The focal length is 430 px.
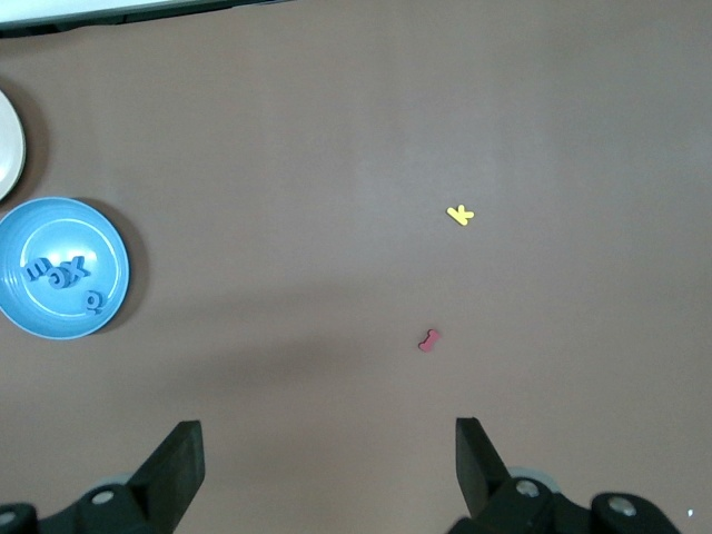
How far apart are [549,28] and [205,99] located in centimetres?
48.1

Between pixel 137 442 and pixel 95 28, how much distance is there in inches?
23.26

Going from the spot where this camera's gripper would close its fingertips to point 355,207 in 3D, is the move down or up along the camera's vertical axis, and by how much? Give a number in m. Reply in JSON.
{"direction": "up", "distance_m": 0.145}

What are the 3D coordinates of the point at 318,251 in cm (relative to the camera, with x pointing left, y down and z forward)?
(5.6, -2.4, 60.9)

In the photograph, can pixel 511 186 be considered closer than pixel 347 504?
Yes

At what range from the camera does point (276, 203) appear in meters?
0.603

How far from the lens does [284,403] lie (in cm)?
62.7

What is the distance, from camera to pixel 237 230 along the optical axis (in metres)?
0.607

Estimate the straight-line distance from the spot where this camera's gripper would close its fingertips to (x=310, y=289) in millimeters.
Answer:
454

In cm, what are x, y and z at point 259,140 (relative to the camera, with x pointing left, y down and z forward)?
(13.7, -17.8, 59.7)

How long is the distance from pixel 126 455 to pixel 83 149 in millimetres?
449

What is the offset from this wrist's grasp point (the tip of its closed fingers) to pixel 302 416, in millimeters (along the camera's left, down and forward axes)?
(72, 157, 465)

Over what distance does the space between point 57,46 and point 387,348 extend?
623 millimetres

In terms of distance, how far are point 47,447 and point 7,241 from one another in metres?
0.308

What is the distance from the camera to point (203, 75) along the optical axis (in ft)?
1.935

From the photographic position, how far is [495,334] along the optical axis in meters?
0.616

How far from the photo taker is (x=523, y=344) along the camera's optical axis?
0.617m

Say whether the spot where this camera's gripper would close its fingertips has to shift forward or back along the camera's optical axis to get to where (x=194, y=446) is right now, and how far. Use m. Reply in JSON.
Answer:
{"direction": "back", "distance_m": 0.022}

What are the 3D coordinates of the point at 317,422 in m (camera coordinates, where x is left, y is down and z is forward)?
(0.060, 0.225, 0.629)

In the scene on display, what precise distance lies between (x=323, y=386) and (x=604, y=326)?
41.5 centimetres

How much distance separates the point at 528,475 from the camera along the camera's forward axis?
0.632 metres

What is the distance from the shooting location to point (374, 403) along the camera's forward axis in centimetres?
62.6

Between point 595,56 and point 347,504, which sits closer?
point 595,56

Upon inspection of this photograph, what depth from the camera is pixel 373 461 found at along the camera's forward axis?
24.93 inches
